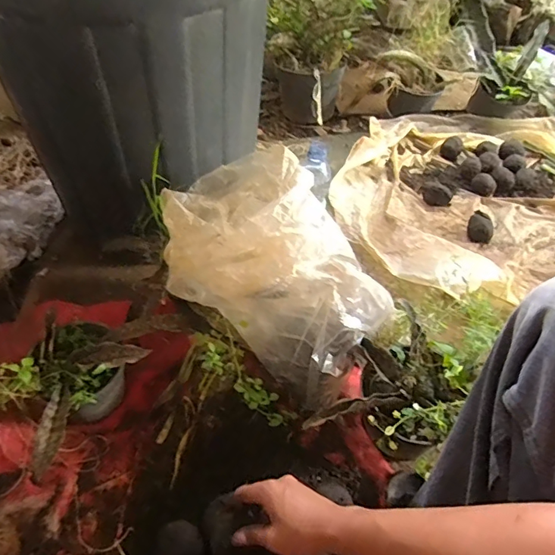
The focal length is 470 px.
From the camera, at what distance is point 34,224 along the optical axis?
36.78 inches

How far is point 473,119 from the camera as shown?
130.4 cm

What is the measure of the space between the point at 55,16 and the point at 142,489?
60.1 centimetres

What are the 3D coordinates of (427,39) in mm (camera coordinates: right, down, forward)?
(384, -607, 1204)

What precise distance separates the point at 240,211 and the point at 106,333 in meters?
0.272

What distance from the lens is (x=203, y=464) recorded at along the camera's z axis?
666mm

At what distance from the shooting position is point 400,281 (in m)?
0.877

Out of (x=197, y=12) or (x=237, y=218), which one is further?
(x=237, y=218)

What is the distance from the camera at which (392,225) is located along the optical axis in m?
0.962

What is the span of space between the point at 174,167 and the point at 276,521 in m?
0.504

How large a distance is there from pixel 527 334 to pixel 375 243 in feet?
1.904

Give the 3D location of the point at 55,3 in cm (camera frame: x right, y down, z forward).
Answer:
(-24.9, -30.7, 52.8)

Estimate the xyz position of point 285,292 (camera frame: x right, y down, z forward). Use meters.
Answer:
(0.010, 0.018, 0.589)

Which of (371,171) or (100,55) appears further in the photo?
(371,171)

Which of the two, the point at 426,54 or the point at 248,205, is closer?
the point at 248,205

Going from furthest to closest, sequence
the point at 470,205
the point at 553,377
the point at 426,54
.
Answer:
the point at 426,54
the point at 470,205
the point at 553,377

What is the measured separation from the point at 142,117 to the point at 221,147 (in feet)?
0.476

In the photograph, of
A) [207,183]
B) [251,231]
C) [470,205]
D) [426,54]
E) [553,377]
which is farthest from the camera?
[426,54]

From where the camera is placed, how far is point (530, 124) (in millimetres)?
1226

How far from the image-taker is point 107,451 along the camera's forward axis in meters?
0.670

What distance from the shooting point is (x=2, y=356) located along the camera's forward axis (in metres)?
0.738

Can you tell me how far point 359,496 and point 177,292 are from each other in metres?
0.370

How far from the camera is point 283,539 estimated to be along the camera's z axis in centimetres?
45.7
